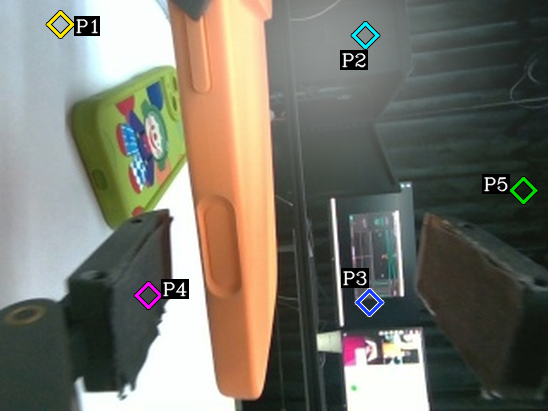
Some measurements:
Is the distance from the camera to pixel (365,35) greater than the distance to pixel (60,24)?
Yes
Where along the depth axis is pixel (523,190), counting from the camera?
About 5.6 ft
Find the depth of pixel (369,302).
About 4.7 ft
